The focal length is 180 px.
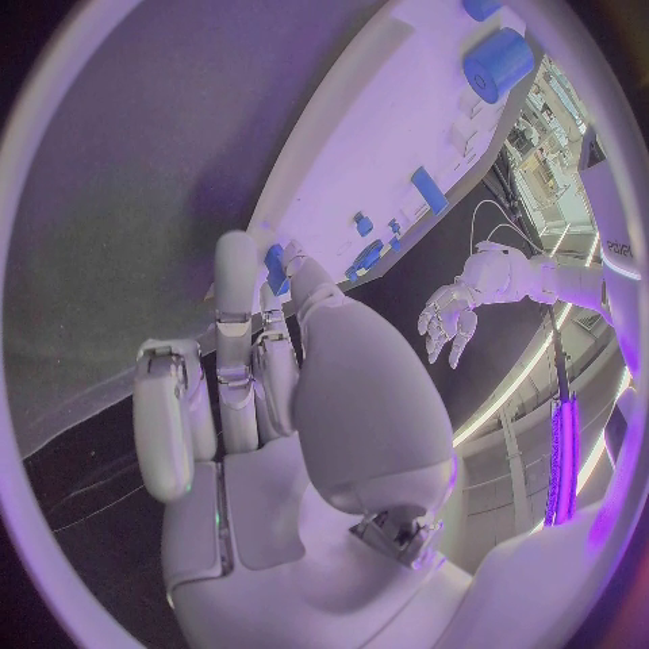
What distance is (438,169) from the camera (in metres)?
0.179

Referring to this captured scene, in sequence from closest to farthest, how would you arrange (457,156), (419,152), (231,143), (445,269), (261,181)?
(231,143)
(261,181)
(419,152)
(457,156)
(445,269)

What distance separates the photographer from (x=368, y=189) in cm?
11.6

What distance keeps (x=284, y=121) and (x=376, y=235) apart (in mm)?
230

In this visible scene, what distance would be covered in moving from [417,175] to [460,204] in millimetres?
749

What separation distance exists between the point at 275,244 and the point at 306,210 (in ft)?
0.126

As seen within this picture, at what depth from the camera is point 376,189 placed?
0.122 m

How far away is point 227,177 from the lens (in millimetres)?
68

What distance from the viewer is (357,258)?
11.47 inches

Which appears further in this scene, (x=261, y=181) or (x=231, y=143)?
(x=261, y=181)

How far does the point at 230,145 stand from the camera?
0.056 m

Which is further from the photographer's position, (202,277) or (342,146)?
(202,277)

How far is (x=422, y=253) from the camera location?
0.731m

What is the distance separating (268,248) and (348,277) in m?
0.219

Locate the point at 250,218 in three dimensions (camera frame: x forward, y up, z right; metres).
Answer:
(0.100, 0.052, -0.042)

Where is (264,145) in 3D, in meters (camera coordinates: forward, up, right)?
(0.066, 0.066, -0.025)

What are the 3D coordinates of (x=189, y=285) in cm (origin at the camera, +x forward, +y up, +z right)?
(10.5, 2.1, -8.8)

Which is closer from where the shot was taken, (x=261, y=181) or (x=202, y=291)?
(x=261, y=181)

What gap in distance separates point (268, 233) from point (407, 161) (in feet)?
0.373

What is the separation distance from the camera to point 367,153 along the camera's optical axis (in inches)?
3.22

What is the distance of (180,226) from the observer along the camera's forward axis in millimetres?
69

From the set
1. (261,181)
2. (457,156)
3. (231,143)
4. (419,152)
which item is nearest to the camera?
(231,143)

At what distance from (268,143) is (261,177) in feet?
0.054
